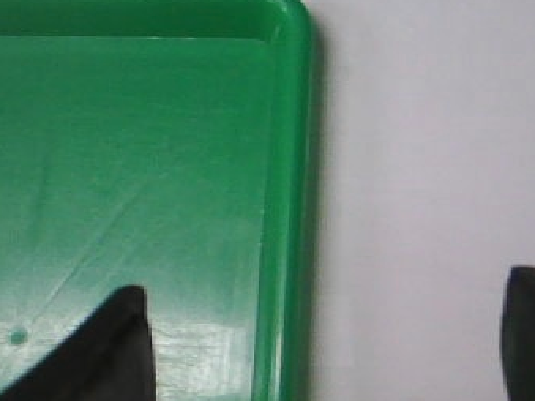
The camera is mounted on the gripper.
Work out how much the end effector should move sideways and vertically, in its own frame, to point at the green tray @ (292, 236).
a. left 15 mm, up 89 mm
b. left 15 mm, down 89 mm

b

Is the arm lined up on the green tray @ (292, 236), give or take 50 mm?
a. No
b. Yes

a

